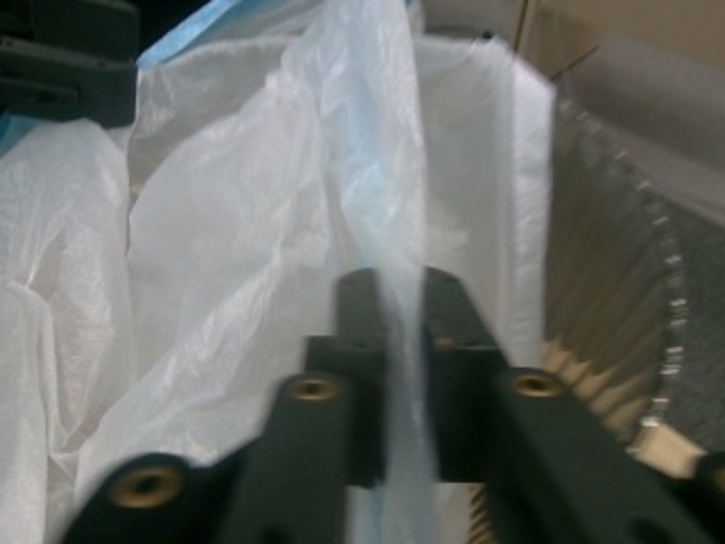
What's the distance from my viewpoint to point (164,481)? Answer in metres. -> 0.058 m
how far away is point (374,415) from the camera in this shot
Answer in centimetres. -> 7.8 cm
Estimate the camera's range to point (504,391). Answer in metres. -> 0.071 m
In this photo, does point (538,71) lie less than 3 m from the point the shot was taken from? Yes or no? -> yes
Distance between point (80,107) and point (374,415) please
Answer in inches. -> 6.6 in
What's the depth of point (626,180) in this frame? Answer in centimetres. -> 15.5 cm
